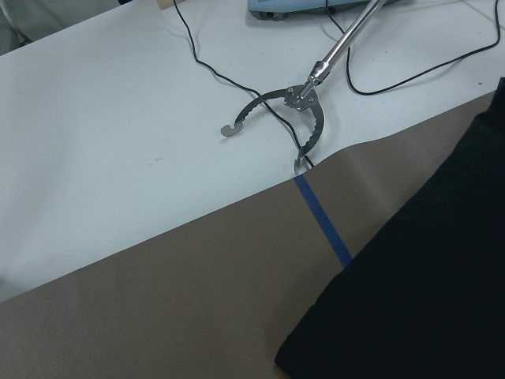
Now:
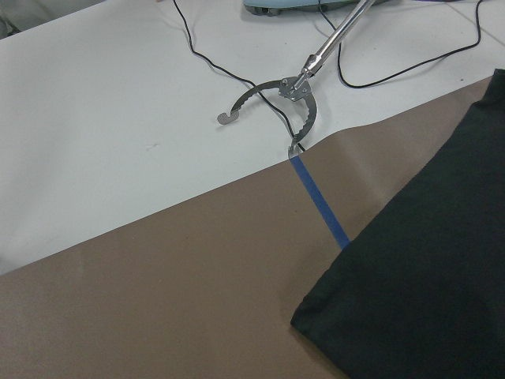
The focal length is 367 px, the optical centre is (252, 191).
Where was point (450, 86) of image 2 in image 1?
[466, 90]
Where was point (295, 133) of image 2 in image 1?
[302, 144]
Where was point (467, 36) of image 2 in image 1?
[485, 36]
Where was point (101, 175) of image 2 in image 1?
[103, 192]
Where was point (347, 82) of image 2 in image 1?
[357, 89]
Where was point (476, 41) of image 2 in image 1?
[495, 41]
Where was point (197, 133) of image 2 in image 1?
[201, 145]
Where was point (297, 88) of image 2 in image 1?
[303, 97]
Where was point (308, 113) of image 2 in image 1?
[315, 123]
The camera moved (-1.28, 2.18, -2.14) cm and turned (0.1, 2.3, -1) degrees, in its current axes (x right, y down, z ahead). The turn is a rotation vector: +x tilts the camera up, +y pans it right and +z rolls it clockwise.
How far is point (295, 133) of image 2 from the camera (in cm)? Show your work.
Same point in image 1: (302, 144)
Lens distortion: small
Corrected for the turn = (302, 144) rotated by (-0.1, -2.3, 1) degrees = (288, 146)
Parallax in y = 146 - 133 = 13 px
Pixels from centre = 146 - 191 = -45 px
Depth = (focal length * move down - pixels from centre * move ahead) / parallax = (367 * 2.18 - (-45) * (-2.14)) / 13 = (800.06 - 96.3) / 13 = 703.76 / 13 = 54.1 cm
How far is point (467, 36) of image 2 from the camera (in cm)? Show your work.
Same point in image 1: (485, 36)
Lens distortion: small
Corrected for the turn = (485, 36) rotated by (-0.1, -2.3, 1) degrees = (467, 44)
Parallax in y = 44 - 36 = 8 px, too small to triangulate
Estimated depth ≈ 59.1 cm
